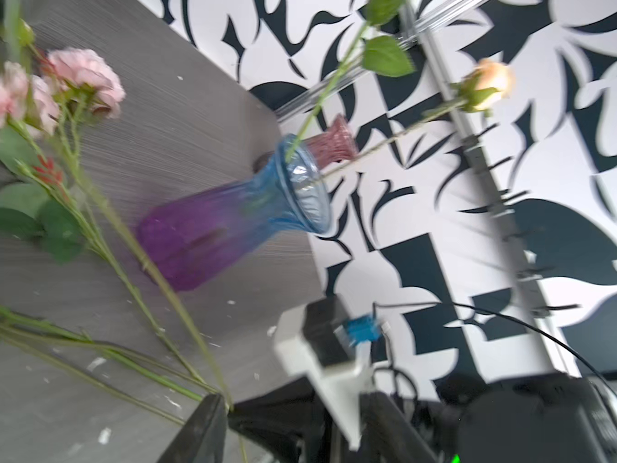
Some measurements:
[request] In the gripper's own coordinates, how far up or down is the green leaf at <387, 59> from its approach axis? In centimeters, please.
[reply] up: 10
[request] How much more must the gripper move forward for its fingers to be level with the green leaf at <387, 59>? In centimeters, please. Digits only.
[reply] 23
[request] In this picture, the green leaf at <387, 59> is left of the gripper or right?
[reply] right
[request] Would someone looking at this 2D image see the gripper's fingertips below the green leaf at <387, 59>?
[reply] yes
